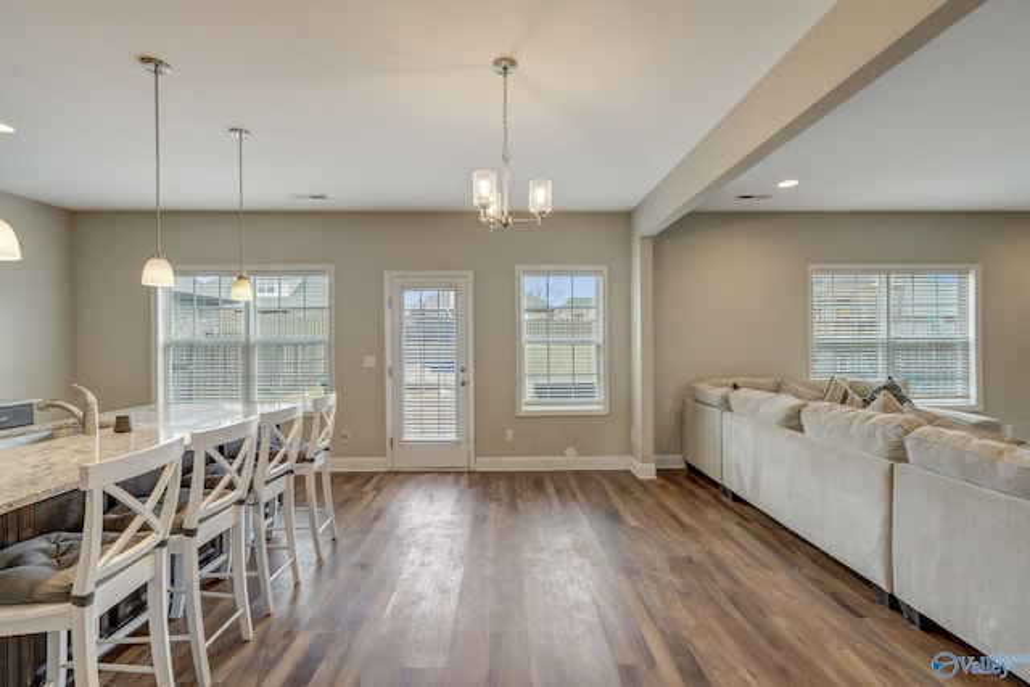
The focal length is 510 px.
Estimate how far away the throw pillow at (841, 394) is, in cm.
430.5
